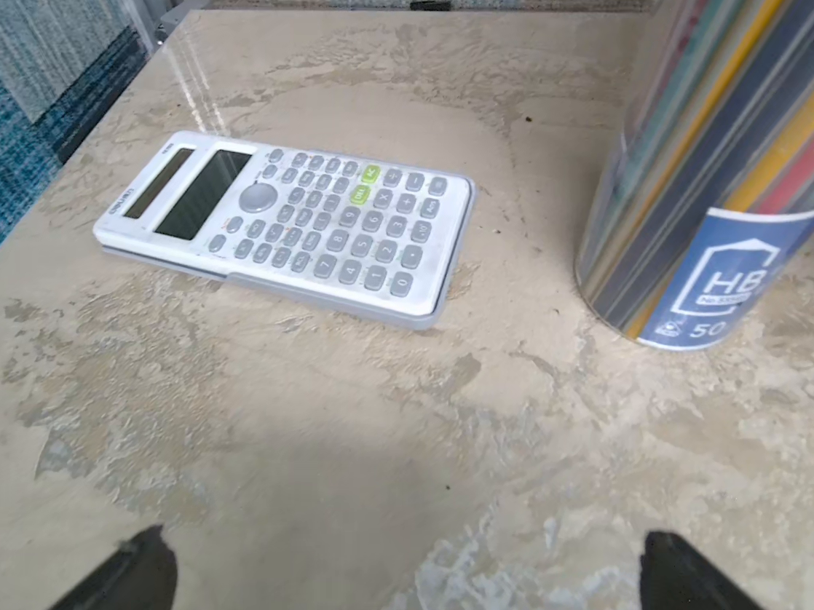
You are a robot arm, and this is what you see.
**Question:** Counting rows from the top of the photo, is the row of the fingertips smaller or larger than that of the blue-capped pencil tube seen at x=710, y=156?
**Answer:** Larger.

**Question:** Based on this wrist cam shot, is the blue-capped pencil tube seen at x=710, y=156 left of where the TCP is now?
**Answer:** no

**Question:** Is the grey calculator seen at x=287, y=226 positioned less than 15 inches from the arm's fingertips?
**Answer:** yes

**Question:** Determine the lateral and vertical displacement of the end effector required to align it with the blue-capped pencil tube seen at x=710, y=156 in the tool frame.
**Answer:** 8.1 centimeters right and 5.6 centimeters up.

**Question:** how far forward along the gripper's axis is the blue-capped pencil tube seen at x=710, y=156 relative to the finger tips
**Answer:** Roughly 7.0 centimeters.

